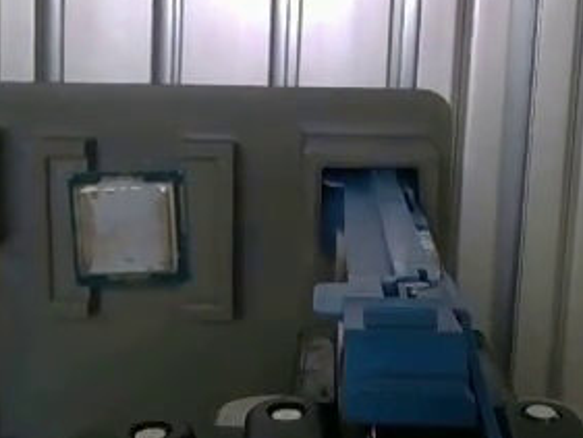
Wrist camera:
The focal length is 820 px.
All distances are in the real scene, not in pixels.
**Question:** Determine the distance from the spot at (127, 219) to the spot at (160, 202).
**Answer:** 1.2 cm.

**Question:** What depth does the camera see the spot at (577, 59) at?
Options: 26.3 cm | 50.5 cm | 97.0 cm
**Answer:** 26.3 cm

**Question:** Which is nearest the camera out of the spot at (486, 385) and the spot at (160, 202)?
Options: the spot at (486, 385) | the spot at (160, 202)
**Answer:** the spot at (486, 385)

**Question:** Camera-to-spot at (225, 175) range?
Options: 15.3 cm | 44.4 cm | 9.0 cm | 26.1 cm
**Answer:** 26.1 cm

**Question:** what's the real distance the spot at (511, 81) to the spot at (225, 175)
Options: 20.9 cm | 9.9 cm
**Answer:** 9.9 cm

